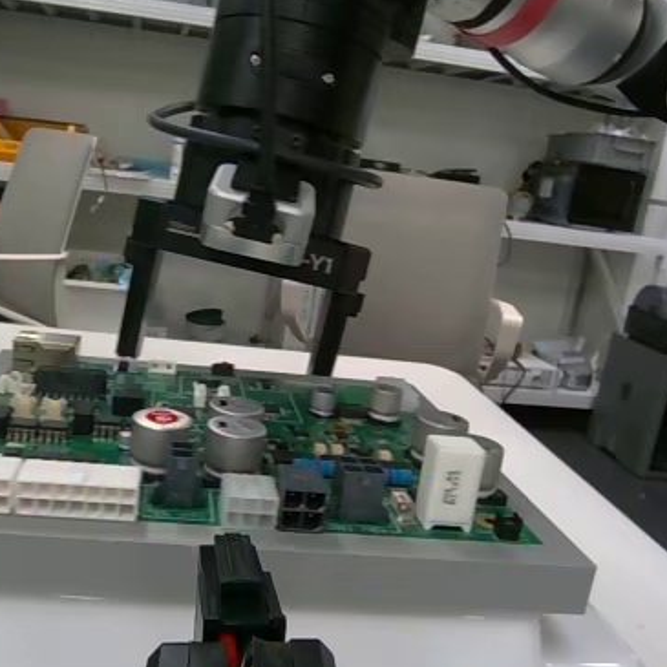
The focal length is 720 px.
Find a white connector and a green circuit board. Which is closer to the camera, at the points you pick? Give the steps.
White connector: pixel (238, 501), depth ≈ 19.3 cm
Green circuit board: pixel (291, 424), depth ≈ 26.2 cm
Compare the depths: 19.3 < 26.2
Answer: white connector
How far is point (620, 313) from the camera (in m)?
2.930
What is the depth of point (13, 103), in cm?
265.3
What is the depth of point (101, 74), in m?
2.663
